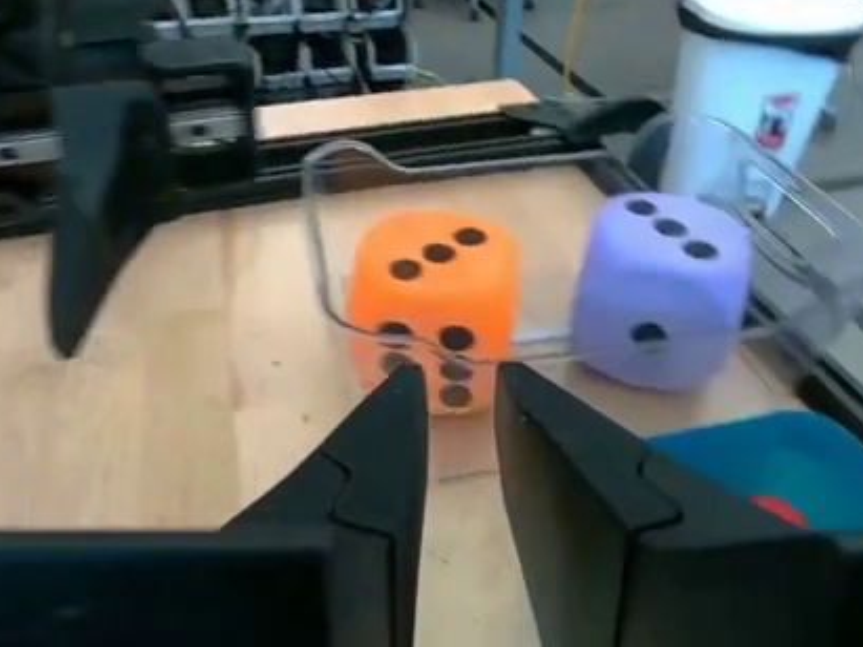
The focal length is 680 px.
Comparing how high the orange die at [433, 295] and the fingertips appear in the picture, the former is higher.
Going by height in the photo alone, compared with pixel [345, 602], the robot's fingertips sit higher.
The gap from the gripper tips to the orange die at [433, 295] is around 7.9 inches.
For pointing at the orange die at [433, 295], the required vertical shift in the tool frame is down.
